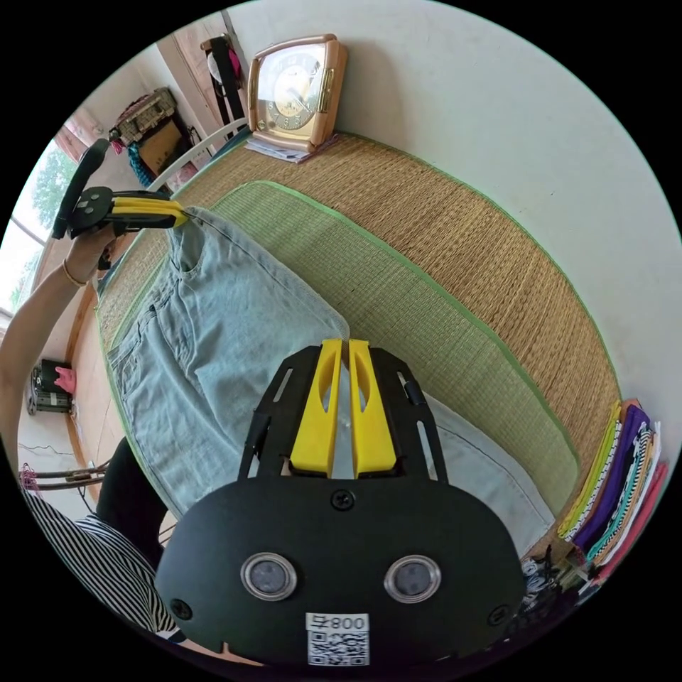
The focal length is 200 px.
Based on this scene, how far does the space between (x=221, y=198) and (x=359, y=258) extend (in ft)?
1.547

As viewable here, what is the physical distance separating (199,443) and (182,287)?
33.0 cm

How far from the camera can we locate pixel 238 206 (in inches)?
15.71

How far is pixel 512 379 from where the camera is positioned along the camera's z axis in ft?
0.922

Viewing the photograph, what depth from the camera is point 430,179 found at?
0.359 metres

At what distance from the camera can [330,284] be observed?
1.102 feet

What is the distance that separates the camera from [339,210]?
0.363 m

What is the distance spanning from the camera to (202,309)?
339mm

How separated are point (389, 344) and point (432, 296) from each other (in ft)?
0.380

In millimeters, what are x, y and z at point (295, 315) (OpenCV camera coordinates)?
(-79, -49, 318)

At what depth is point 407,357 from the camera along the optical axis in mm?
304

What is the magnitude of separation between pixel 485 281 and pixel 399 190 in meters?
0.274

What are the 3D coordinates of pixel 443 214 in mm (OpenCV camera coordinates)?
(213, -281, 341)

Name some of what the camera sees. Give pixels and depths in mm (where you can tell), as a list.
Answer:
- pale wall (511, 114)
- green-edged woven mat (398, 284): 324 mm
- coarser straw mat (490, 241): 322 mm
- striped sleeve (92, 561)

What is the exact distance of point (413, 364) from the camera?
0.302 metres
